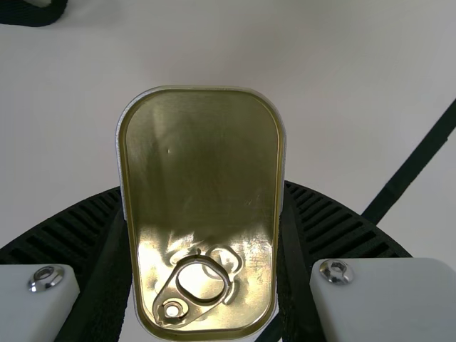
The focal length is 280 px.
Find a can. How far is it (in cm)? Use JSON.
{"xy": [201, 149], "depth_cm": 9.4}
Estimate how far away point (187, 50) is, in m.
0.223
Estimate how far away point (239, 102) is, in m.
0.093
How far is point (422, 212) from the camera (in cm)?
26.0
